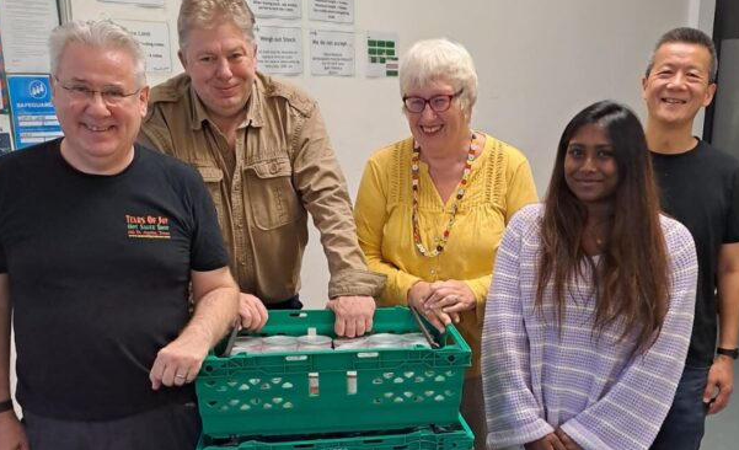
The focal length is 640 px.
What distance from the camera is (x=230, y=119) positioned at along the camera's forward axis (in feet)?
5.16

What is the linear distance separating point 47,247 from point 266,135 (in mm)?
577

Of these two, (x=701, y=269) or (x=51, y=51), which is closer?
(x=51, y=51)

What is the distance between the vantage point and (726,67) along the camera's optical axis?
523 cm

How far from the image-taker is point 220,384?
1.11 meters

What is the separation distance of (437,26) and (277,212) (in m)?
2.15

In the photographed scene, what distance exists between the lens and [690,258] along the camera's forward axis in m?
1.43

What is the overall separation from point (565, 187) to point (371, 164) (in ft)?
1.76

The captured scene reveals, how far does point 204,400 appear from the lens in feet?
3.67

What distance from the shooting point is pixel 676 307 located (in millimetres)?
1413

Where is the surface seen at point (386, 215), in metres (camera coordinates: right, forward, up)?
(0.05, 1.74, 0.02)

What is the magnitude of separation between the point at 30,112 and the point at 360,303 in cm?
149

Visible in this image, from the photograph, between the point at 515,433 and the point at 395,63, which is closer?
the point at 515,433

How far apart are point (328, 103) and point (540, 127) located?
5.50ft

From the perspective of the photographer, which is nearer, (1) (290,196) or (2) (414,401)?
(2) (414,401)

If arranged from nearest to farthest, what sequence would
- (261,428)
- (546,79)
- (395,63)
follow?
(261,428), (395,63), (546,79)

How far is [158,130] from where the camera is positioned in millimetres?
1524

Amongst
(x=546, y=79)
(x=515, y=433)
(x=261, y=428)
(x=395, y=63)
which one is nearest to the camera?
(x=261, y=428)

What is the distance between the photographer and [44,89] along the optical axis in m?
2.20

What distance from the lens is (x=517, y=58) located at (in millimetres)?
3873

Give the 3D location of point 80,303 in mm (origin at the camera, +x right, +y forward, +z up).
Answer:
(-545, 1205, -147)

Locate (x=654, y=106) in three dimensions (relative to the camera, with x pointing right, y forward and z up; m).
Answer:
(0.75, 1.69, 0.31)

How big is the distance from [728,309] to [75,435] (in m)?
1.60
